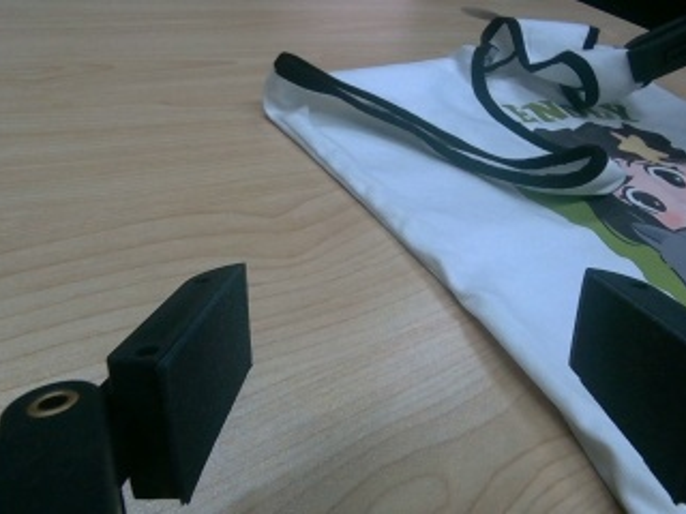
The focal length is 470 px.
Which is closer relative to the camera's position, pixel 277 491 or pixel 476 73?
pixel 277 491

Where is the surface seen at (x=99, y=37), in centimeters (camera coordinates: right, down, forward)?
(-15.7, -14.2, 30.8)

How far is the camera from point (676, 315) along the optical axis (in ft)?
0.243

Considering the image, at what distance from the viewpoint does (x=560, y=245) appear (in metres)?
0.200

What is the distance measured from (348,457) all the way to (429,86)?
0.251m

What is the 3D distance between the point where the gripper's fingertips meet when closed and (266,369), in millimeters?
54

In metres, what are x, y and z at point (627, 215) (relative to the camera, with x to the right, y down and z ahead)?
(0.144, -0.021, 0.228)

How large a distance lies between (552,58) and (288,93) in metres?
0.194

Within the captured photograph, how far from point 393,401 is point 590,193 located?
0.540 ft

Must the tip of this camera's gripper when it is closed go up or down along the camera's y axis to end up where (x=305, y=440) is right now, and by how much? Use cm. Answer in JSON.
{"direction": "down", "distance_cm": 4.2}

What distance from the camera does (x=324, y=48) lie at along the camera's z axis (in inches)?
13.92

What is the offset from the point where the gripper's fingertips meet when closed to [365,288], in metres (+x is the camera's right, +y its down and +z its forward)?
(-0.007, 0.004, 0.058)

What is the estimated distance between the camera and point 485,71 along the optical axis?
339 mm

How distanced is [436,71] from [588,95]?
108mm

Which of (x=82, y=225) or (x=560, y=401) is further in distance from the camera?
(x=82, y=225)

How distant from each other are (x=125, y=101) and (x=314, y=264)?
153mm

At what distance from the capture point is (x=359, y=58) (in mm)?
346

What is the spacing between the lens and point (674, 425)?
68 mm

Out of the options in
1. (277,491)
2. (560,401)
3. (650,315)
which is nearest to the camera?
(650,315)

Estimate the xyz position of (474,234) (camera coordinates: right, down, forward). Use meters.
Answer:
(0.057, -0.010, 0.197)

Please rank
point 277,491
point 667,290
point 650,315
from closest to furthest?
point 650,315
point 277,491
point 667,290

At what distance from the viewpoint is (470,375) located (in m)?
0.148

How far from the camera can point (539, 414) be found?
14.0 centimetres

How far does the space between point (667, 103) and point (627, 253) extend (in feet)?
0.797

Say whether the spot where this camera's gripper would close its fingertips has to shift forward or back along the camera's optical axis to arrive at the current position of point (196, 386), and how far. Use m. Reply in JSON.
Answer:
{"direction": "back", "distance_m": 0.039}

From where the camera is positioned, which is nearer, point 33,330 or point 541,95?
point 33,330

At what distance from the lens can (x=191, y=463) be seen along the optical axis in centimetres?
7.2
